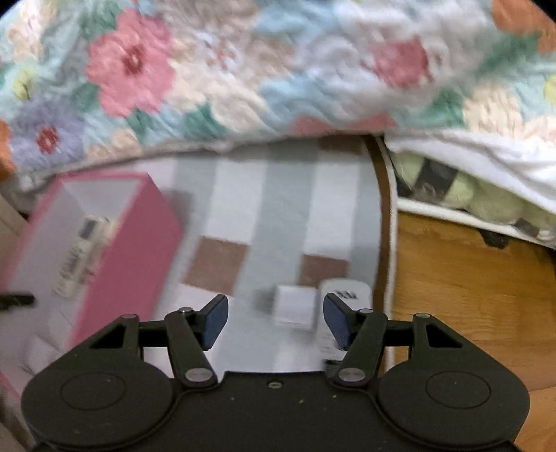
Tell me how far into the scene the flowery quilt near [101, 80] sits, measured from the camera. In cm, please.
About 24.0 cm.
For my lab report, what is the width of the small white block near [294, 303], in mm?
Something like 40 mm.
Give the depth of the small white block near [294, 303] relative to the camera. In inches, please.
The depth is 9.8 in.
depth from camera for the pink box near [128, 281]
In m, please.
Looks like 0.231 m.
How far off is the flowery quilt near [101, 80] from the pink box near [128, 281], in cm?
26.9 cm or so.
